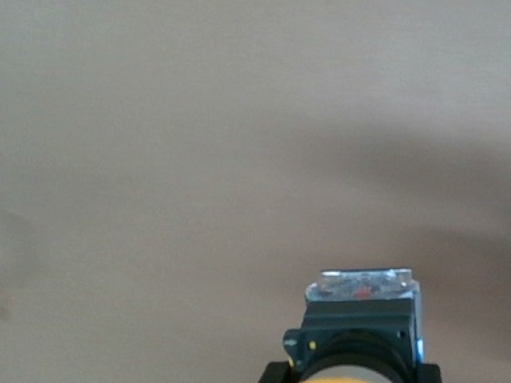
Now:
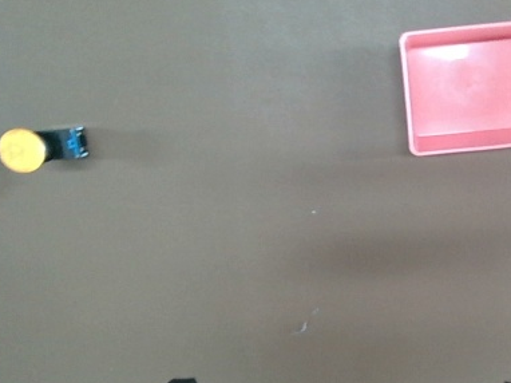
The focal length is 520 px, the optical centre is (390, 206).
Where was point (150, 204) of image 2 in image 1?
[213, 345]
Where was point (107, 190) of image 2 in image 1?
[161, 313]
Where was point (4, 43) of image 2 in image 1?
[76, 93]
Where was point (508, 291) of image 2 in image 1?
out of view
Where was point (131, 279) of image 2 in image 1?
out of view
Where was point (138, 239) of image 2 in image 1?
out of view
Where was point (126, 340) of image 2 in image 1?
out of view
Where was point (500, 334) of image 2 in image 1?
out of view
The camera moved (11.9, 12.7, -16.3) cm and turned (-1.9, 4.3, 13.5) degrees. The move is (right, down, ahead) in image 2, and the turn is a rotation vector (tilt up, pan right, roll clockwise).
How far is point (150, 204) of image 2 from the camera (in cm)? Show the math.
In image 1: (213, 345)
Lens distortion: small
Corrected for the turn = (213, 345) rotated by (1.9, -4.3, -13.5) degrees = (207, 373)
Shift in y = 373 − 204 = 169 px
Pixels from centre = 373 − 206 = 167 px
Depth = (focal length × move down − pixels from centre × move ahead) / shift = (520 × 12.7 − 167 × (-16.3)) / 169 = (6604 − (-2722.1)) / 169 = 9326.1 / 169 = 55.2 cm
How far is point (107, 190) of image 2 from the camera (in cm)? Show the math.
In image 1: (161, 313)
Lens distortion: small
Corrected for the turn = (161, 313) rotated by (1.9, -4.3, -13.5) degrees = (146, 355)
Shift in y = 355 − 190 = 165 px
Pixels from centre = 355 − 206 = 149 px
Depth = (focal length × move down − pixels from centre × move ahead) / shift = (520 × 12.7 − 149 × (-16.3)) / 165 = (6604 − (-2428.7)) / 165 = 9032.7 / 165 = 54.7 cm
